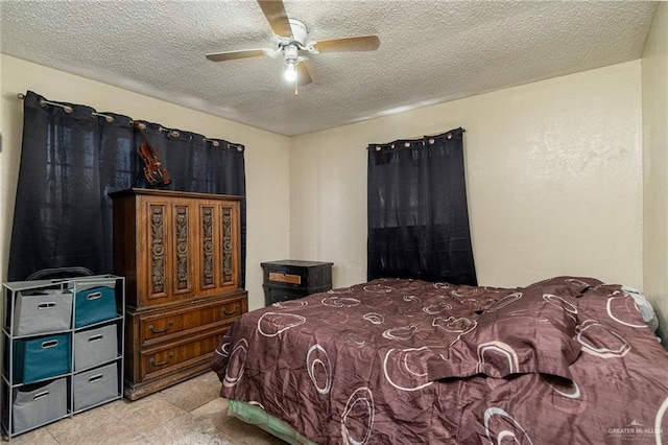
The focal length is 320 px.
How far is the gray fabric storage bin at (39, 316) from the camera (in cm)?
210.2
